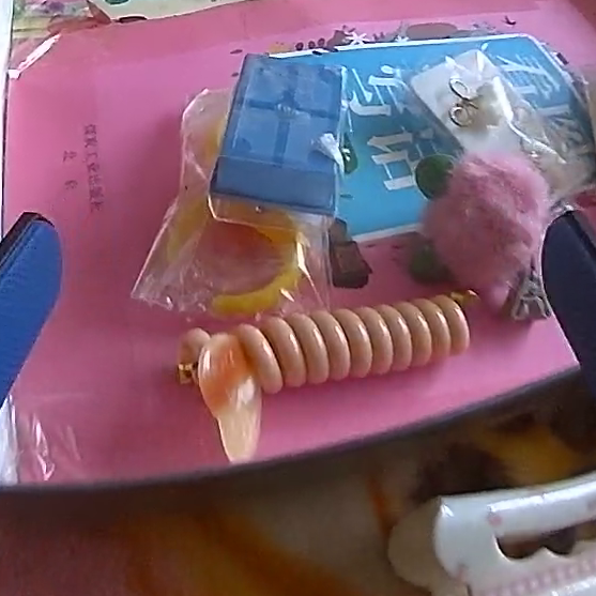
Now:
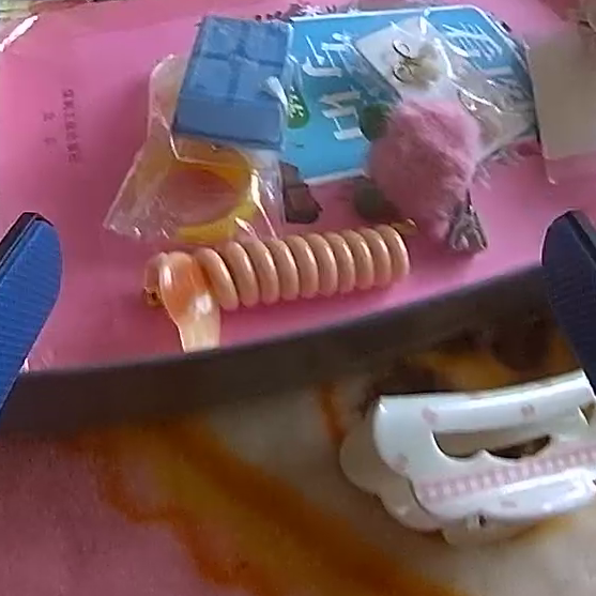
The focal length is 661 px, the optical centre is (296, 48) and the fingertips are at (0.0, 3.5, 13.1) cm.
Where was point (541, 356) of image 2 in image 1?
out of view
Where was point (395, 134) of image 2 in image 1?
[458, 195]
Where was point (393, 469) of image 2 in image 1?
[451, 574]
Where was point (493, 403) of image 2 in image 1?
[557, 498]
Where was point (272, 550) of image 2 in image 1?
out of view
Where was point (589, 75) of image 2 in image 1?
out of view
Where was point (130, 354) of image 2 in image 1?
[162, 457]
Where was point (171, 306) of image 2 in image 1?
[210, 397]
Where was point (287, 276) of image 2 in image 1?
[337, 354]
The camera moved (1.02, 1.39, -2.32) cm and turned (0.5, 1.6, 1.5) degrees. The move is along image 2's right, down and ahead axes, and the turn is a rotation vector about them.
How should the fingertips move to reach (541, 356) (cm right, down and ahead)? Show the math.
In image 1: out of view, so can't triangulate
Depth ~ 16.9 cm
Right of the camera ~ 7.2 cm
Down from the camera ~ 9.0 cm
Offset = (right, down, depth) - fingertips = (7.2, 9.0, 16.9) - (0.0, 3.5, 13.1) = (7.2, 5.5, 3.8) cm
Between the fingers? no
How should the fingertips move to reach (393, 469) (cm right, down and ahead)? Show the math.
In image 1: (451, 574)
Lens distortion: too large to triangulate
Depth ~ 12.0 cm
Right of the camera ~ 2.1 cm
Down from the camera ~ 9.0 cm
Offset = (right, down, depth) - fingertips = (2.1, 9.0, 12.0) - (0.0, 3.5, 13.1) = (2.1, 5.5, -1.1) cm
Between the fingers? no
